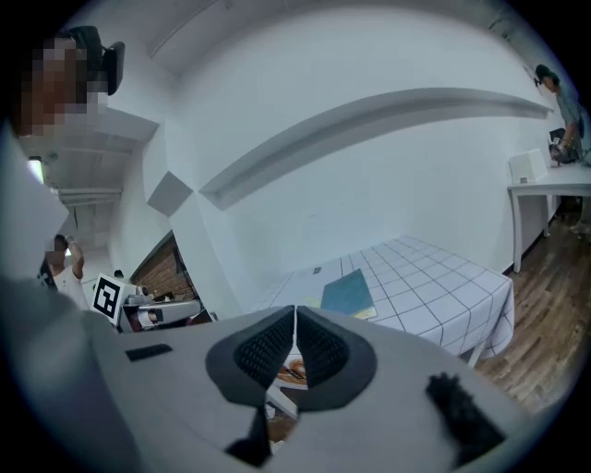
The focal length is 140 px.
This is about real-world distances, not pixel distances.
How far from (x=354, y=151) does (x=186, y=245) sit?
1221 mm

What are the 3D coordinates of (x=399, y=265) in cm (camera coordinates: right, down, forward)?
(36.2, 10.5, 42.2)

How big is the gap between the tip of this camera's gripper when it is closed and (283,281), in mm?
679

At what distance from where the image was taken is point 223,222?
2.891 feet

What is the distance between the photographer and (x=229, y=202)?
2.917 ft

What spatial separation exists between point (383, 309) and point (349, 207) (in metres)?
0.55

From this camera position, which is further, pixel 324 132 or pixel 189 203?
pixel 189 203

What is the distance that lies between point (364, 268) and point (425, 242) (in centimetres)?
30.0

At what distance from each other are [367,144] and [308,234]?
59.9cm

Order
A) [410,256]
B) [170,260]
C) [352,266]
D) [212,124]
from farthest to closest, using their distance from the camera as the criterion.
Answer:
[170,260] > [212,124] > [352,266] > [410,256]

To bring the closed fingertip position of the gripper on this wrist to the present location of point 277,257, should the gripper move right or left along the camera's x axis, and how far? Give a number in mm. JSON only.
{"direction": "left", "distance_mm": 118}

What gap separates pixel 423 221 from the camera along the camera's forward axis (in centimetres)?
61.8

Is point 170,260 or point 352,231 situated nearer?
point 352,231

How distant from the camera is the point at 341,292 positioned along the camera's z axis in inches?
15.46

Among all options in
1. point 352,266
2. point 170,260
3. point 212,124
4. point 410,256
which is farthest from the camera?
point 170,260

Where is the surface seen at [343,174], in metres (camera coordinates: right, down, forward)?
(0.251, -0.332, 0.688)

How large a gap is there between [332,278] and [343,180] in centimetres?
50.5

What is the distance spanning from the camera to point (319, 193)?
739 mm

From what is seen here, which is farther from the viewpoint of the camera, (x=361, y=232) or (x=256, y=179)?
(x=256, y=179)

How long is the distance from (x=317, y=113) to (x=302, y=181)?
358 millimetres

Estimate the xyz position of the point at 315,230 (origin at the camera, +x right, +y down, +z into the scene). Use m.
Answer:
(0.104, -0.031, 0.782)

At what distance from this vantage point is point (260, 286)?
950 millimetres

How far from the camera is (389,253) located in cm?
54.5

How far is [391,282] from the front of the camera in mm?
358

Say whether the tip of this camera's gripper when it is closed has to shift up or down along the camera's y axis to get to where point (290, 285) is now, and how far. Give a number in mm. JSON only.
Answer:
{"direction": "down", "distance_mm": 191}

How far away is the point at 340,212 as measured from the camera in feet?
2.40

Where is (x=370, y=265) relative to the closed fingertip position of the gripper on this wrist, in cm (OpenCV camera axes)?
(30.8, 6.9, 41.7)
